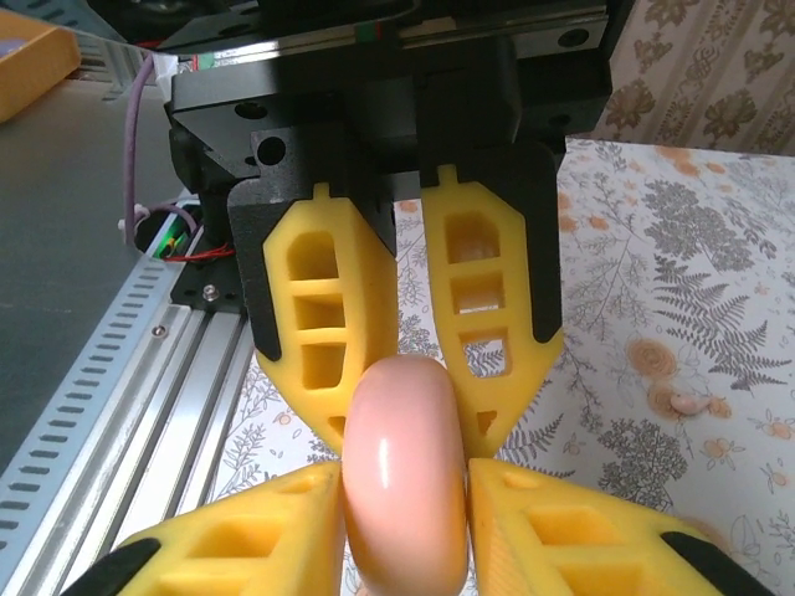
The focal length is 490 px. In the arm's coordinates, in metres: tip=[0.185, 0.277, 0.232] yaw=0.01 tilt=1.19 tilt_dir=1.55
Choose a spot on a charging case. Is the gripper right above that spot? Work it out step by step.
Charging case: pixel (404, 486)
Spot straight below the gripper: (407, 482)
Offset right in the picture ≈ -0.002 m
Offset up in the picture ≈ -0.006 m
Picture right, in the arm's axes = (cos(yaw), sin(yaw)) = (cos(0.01), sin(0.01)) = (1.000, 0.010)
Picture up, in the arm's axes = (-sin(yaw), cos(yaw)) = (-0.010, 1.000)
Move = offset right · picture right + offset up · picture up = -0.002 · (1.000, 0.010) + (-0.006) · (-0.010, 1.000) = (-0.002, -0.006) m
Goal = tip + move = (0.185, 0.277) + (-0.002, -0.006) = (0.183, 0.271) m
Distance to move = √((-0.002)² + (-0.006)²) = 0.006 m
Lined up (within 0.02 m)? 0.006 < 0.02, so yes
